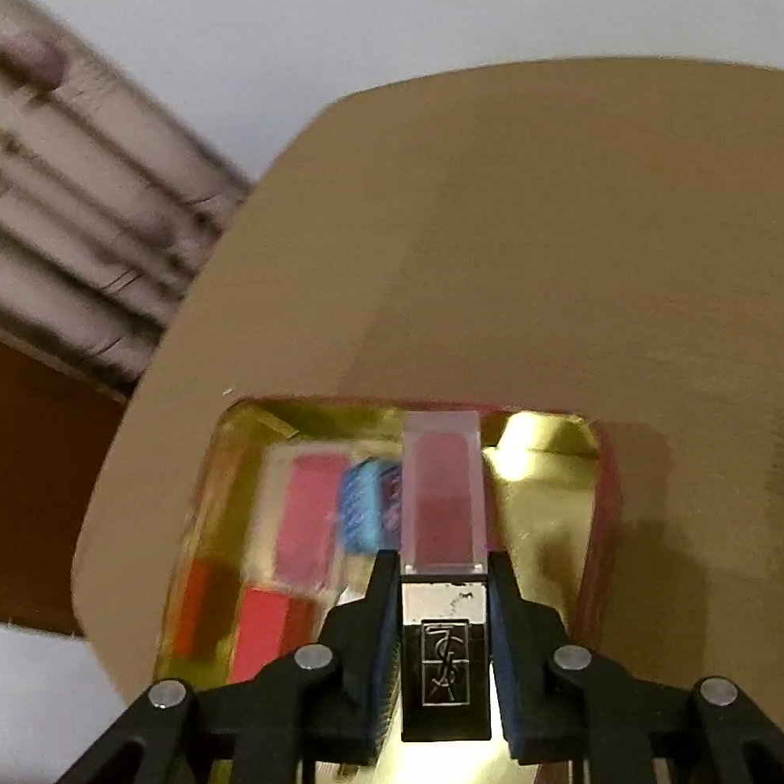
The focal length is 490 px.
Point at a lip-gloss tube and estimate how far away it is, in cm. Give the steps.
Position in the image: (445, 512)
Endpoints: (402, 576), (486, 575)
Span in pixels = √((486 - 402)² + (576 - 575)²) = 84 px
True span ≈ 1.9 cm
Depth = focal length · true span / span in pixels = 490 · 1.9 / 84 = 11.1 cm
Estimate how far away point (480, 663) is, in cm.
9.5
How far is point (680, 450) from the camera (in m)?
0.200
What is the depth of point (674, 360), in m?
0.219
